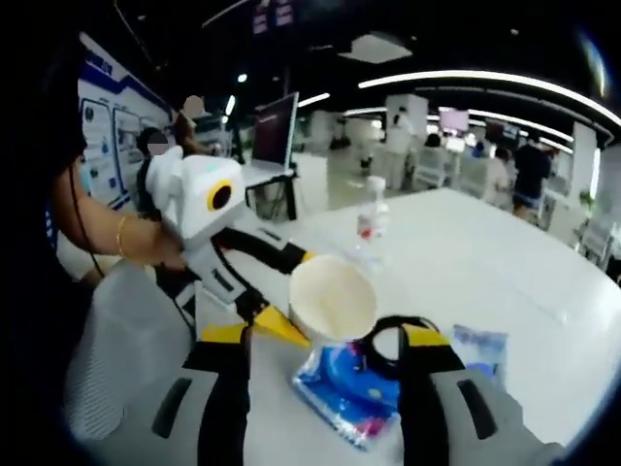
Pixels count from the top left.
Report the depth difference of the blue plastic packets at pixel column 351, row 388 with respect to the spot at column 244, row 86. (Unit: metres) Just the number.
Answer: -3.05
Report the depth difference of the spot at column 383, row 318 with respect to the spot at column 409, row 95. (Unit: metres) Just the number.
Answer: -3.86
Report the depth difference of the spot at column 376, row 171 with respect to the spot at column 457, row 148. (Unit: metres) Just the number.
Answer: 1.30
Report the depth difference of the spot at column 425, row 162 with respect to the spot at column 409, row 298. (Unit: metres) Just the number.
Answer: 2.25
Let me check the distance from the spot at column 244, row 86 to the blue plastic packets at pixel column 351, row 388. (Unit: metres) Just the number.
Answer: 4.78
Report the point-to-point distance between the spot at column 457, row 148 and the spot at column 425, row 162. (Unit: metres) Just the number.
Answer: 0.88
